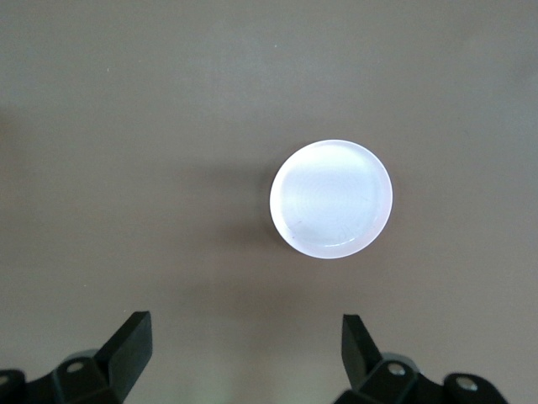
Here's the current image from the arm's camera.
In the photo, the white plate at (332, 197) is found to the right of the gripper.
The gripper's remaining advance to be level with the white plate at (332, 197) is 13.7 in.
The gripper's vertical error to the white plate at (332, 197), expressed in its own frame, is 1.1 in up.
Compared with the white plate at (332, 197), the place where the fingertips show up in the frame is lower.
